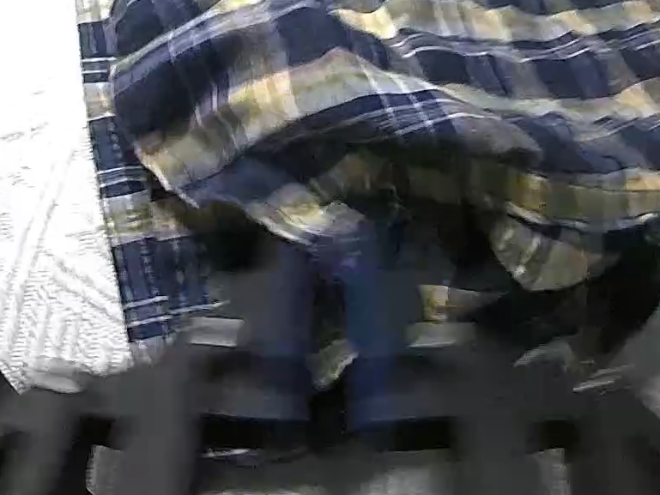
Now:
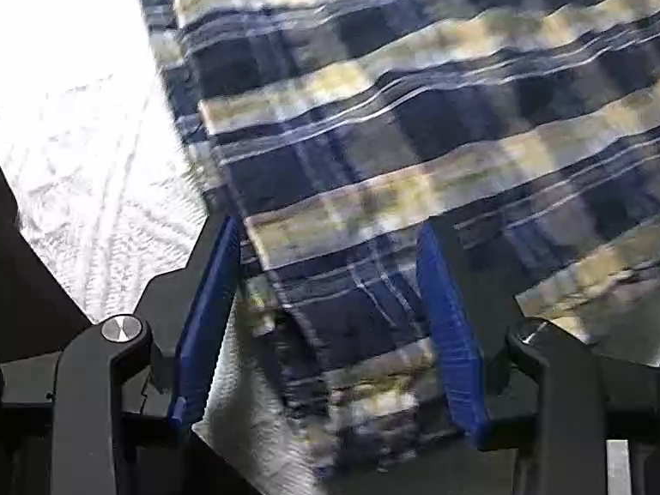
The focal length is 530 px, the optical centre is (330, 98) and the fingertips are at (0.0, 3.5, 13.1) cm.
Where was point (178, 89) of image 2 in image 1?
[101, 139]
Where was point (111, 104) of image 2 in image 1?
[40, 155]
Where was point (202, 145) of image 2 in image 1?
[116, 199]
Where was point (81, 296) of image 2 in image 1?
out of view
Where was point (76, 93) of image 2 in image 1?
[11, 140]
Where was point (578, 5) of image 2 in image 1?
[528, 11]
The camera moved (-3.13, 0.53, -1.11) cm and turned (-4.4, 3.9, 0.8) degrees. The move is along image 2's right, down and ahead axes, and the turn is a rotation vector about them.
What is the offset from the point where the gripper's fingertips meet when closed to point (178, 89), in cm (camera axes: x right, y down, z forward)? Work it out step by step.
In image 1: (101, 139)
Lens distortion: too large to triangulate
Depth by eye ≈ 15.0 cm
Right of the camera = (x − centre x) × depth ÷ focal length = (178 − 330) × 15.0 ÷ 530 = -4.3 cm
Down from the camera = (y − centre y) × depth ÷ focal length = (89 − 98) × 15.0 ÷ 530 = -0.3 cm
From the fingertips = (right, down, depth) − fingertips = (-4.3, -0.3, 15.0) − (0.0, 3.5, 13.1) = (-4.3, -3.8, 1.9) cm
Would the fingertips close on that exact spot? no
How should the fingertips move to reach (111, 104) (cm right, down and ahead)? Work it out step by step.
In image 1: (40, 155)
Lens distortion: too large to triangulate
Depth by eye ≈ 14.6 cm
Right of the camera ≈ -6.4 cm
Down from the camera ≈ 0.2 cm
From the fingertips = (right, down, depth) − fingertips = (-6.4, 0.2, 14.6) − (0.0, 3.5, 13.1) = (-6.4, -3.3, 1.5) cm
Would the fingertips close on that exact spot? no
